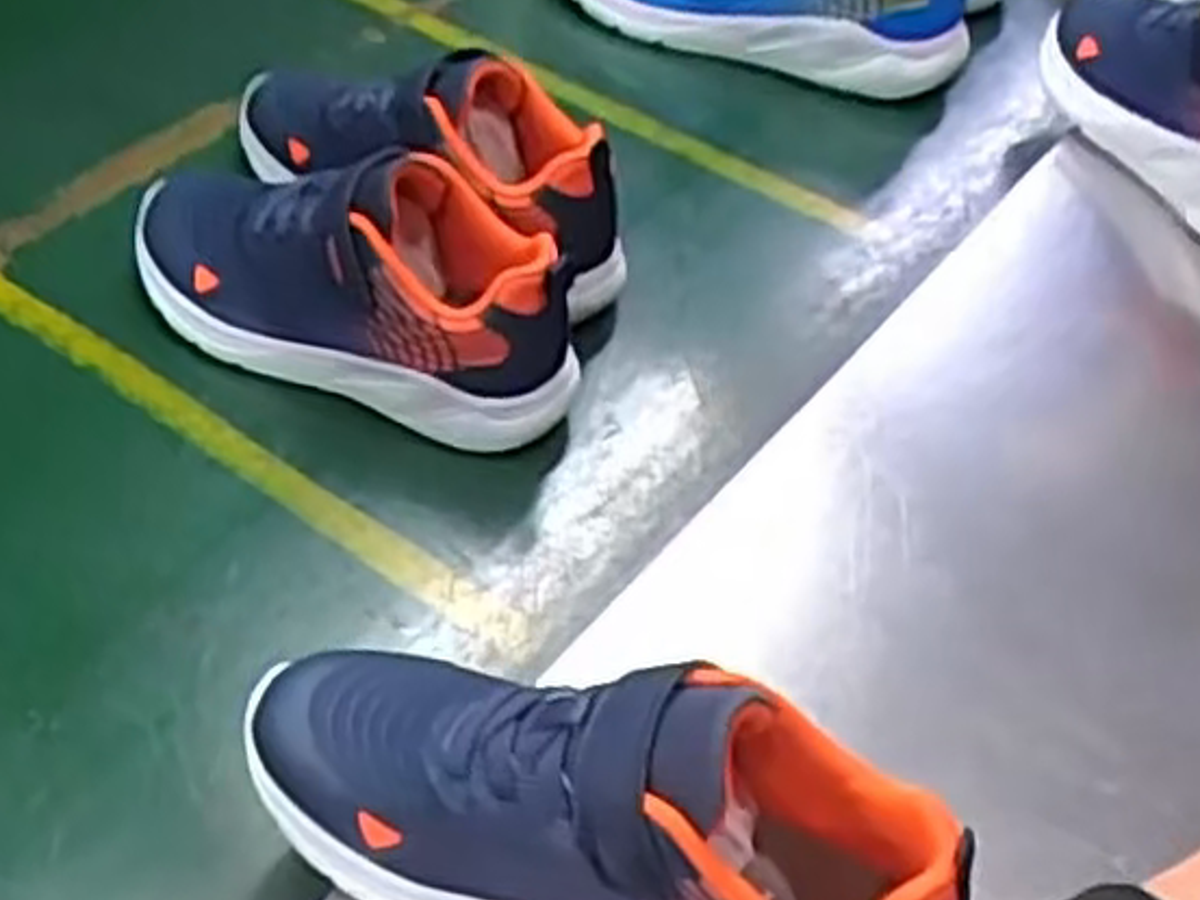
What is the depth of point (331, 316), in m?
0.653
